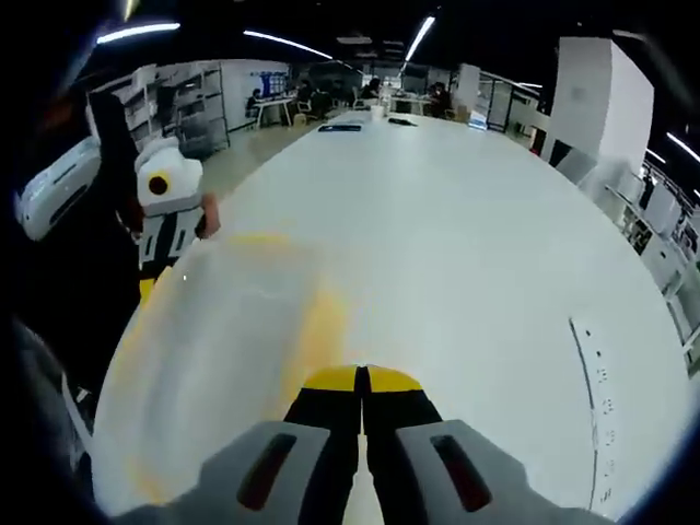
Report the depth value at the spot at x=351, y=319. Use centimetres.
21.2 centimetres, roughly.
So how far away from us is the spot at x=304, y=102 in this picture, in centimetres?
It's 433.4 centimetres away.
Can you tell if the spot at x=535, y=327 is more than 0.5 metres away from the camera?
No.
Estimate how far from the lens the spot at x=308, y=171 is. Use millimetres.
Maybe 475 millimetres.
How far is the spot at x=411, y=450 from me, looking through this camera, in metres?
0.044 metres or so.
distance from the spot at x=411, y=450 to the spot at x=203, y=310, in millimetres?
That's roughly 250 millimetres.
